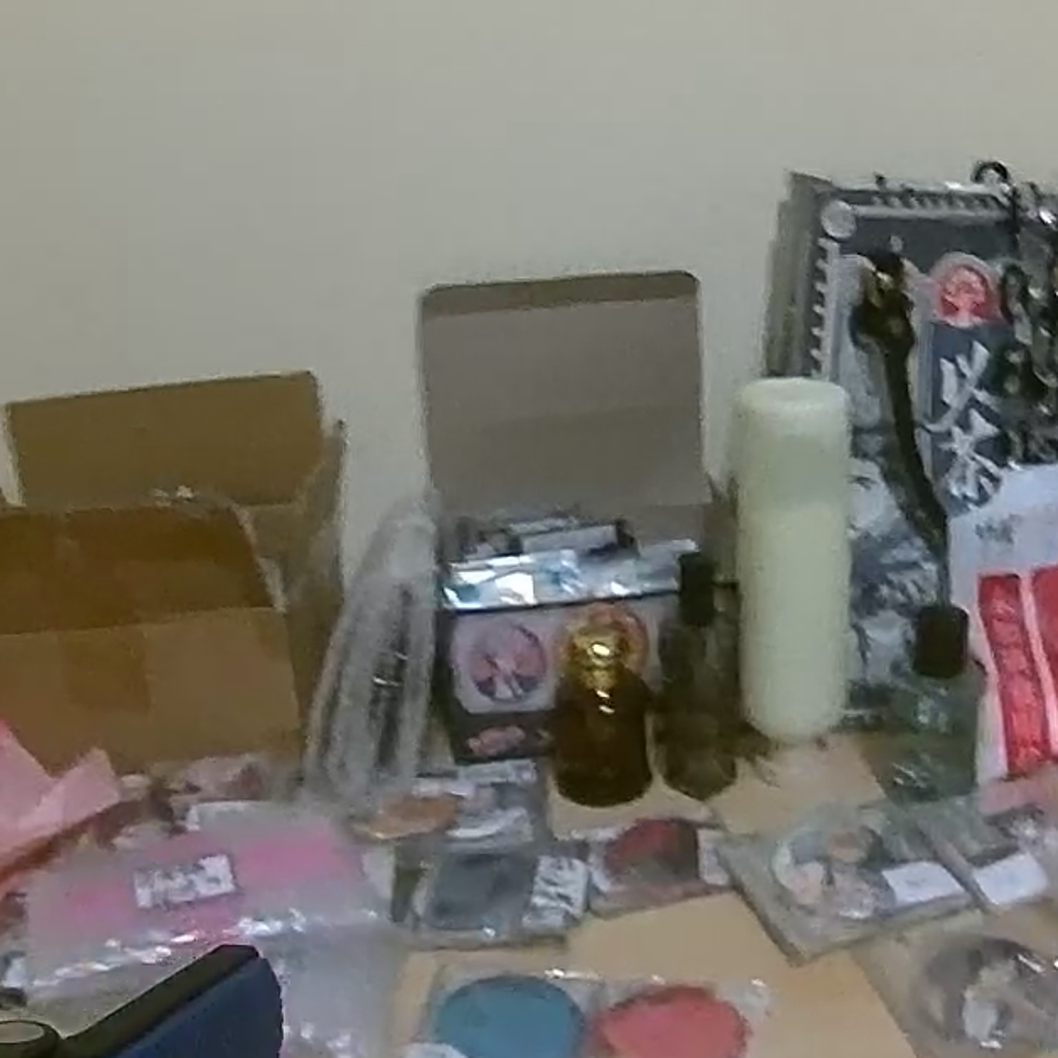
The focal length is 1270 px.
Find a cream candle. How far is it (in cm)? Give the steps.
Position in the image: (793, 564)
Edges: (787, 378), (798, 744)
Span in pixels = sqrt((798 - 787)^2 + (744 - 378)^2) = 366 px
Physical span: about 16.9 cm
Distance from the camera = focal length * physical span / span in pixels = 1270 * 16.9 / 366 = 58.6 cm
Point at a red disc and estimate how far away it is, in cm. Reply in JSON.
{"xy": [679, 1036], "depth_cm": 44.4}
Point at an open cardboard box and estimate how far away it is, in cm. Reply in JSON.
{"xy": [113, 576], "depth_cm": 53.3}
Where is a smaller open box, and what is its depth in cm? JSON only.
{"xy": [550, 523], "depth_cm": 70.3}
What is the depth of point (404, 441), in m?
0.691
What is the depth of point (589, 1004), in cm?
46.1
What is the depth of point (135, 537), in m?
0.517
